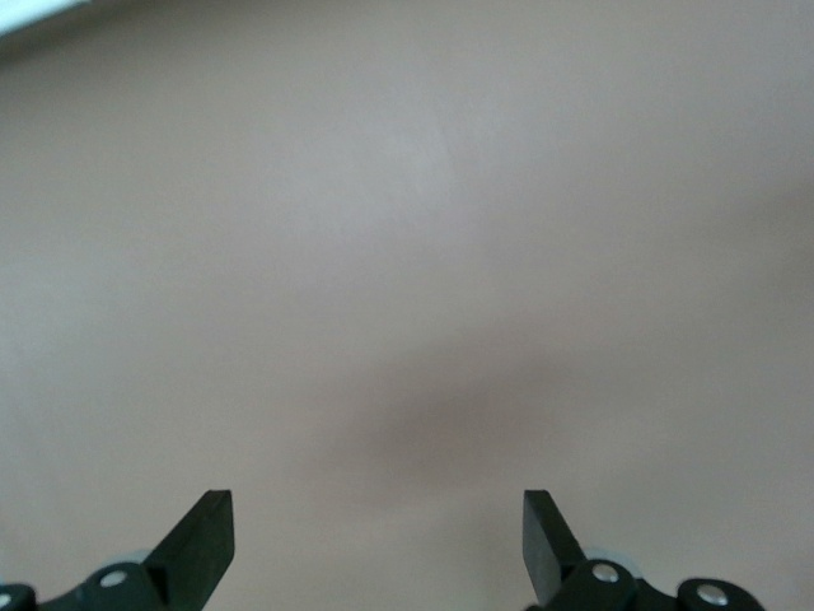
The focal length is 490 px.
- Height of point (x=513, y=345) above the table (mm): 0
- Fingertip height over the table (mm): 448
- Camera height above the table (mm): 599
